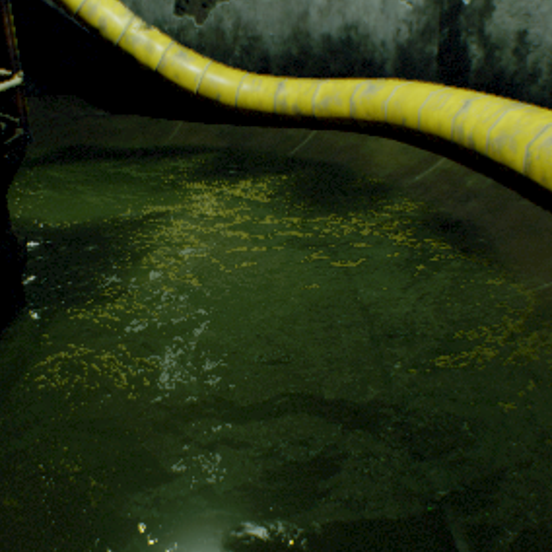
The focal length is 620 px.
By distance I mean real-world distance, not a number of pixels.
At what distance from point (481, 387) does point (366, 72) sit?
162 inches

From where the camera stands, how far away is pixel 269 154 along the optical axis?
5.99m

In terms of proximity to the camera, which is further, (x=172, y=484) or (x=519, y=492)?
(x=172, y=484)

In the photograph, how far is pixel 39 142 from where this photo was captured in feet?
22.4

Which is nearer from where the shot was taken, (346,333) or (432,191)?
(346,333)

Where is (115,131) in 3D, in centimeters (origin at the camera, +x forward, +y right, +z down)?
(688, -185, -166)

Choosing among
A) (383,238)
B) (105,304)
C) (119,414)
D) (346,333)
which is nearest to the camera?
(119,414)

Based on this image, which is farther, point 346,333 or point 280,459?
point 346,333

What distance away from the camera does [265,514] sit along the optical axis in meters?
2.05

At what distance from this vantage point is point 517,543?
5.90 ft

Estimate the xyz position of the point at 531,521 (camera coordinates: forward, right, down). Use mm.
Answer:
(1866, 706, 690)

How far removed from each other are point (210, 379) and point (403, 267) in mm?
1366

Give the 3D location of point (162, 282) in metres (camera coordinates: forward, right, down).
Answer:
(3.78, -0.72, 0.04)

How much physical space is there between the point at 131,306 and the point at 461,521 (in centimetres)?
217

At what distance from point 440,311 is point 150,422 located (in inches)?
57.4

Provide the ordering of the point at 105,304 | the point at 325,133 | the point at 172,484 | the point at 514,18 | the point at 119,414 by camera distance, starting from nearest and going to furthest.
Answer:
the point at 172,484 < the point at 119,414 < the point at 105,304 < the point at 514,18 < the point at 325,133

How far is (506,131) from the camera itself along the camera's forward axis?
385 cm

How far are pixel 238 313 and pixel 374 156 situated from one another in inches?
98.8

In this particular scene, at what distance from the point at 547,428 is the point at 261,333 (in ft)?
4.55

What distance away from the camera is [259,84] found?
20.3 ft

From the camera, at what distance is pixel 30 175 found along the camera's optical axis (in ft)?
20.0

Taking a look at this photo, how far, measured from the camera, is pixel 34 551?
6.20 feet

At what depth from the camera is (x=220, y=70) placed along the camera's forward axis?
6.30 meters
